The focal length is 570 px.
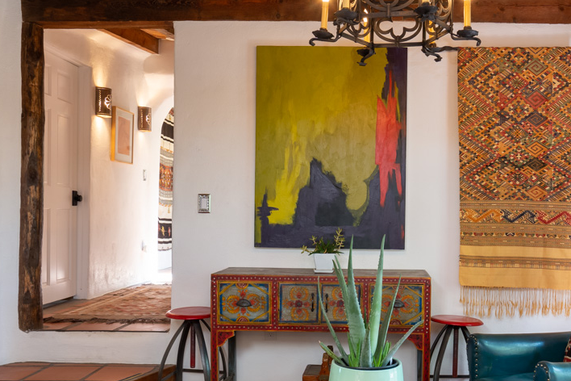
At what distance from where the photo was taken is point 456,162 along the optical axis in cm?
372

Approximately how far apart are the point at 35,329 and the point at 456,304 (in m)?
2.86

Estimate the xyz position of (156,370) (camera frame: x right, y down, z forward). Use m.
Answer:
(-0.80, 1.17, 3.76)

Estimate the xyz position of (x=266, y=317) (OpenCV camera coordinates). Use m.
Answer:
(-0.09, 0.76, 3.40)

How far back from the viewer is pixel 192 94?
4.01 meters

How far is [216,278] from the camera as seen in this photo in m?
3.44

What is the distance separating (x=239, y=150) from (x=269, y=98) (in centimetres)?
40

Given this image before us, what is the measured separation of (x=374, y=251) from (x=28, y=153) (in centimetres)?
244

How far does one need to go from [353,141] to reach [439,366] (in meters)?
1.55

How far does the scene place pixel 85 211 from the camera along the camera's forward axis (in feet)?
18.6

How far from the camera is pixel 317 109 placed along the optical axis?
12.6ft

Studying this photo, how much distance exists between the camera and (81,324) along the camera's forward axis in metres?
4.22

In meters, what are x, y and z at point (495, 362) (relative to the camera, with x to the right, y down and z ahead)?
(1.06, 0.87, 2.71)

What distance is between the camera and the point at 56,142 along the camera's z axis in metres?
5.30

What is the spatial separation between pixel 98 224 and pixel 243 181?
2.48 m

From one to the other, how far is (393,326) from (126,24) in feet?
8.92

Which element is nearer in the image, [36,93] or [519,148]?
[519,148]

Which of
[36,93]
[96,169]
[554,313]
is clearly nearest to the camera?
[554,313]

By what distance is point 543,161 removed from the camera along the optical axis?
3.55m

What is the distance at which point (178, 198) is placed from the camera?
158 inches

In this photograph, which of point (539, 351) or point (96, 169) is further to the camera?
point (96, 169)

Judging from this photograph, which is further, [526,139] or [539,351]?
[526,139]

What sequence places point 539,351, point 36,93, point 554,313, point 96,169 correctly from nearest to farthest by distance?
point 539,351 < point 554,313 < point 36,93 < point 96,169
